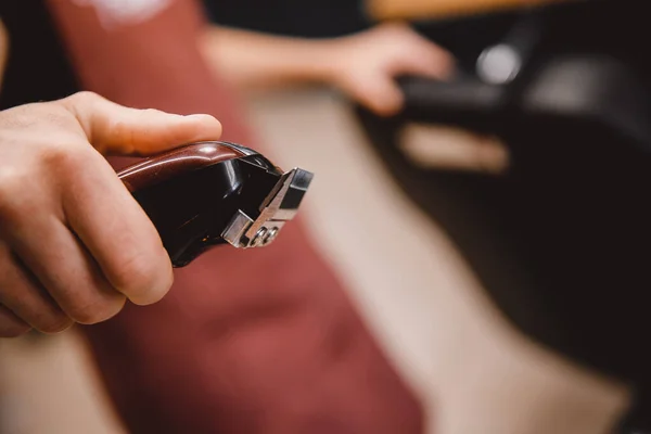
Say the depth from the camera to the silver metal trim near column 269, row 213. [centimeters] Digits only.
29.0
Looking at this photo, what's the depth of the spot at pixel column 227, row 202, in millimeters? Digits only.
286
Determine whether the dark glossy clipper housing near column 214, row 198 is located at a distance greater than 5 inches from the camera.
Yes
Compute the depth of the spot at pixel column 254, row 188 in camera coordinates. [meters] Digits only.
0.287
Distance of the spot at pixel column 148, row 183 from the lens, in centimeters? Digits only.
28.0
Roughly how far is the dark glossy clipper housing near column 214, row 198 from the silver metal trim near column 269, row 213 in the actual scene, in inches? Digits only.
0.9
